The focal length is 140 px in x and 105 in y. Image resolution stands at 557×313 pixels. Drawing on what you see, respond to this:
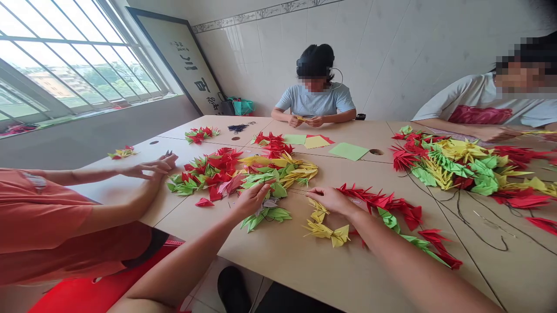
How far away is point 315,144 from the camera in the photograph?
0.687 m

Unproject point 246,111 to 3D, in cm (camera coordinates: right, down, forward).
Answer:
(-41.9, -91.3, 205.3)

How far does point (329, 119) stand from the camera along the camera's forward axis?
79.5cm

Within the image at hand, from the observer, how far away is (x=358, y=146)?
637 mm

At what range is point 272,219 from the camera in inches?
14.42

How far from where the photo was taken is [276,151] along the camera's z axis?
56.8 cm

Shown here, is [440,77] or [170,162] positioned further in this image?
[440,77]

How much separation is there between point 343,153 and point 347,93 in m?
0.587

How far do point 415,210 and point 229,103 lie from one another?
2358 millimetres

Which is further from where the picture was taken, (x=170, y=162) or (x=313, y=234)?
(x=170, y=162)

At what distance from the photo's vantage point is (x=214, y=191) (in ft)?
1.498

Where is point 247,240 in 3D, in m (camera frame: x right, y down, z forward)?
(-0.064, 0.268, 0.332)

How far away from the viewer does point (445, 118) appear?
0.780 meters

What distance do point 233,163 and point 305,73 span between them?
29.33 inches

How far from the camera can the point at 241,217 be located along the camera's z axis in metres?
0.300

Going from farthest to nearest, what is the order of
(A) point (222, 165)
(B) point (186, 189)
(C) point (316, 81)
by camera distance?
(C) point (316, 81), (A) point (222, 165), (B) point (186, 189)

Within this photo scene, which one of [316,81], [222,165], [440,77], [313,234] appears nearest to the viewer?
[313,234]

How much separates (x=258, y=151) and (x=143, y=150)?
0.754 metres

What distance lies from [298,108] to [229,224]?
1007 millimetres

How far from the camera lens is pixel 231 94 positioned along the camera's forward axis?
209.5cm

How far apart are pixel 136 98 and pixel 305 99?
1749 mm

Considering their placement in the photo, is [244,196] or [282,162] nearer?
[244,196]

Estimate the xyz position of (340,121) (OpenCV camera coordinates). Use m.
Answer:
(0.408, -0.293, 0.843)
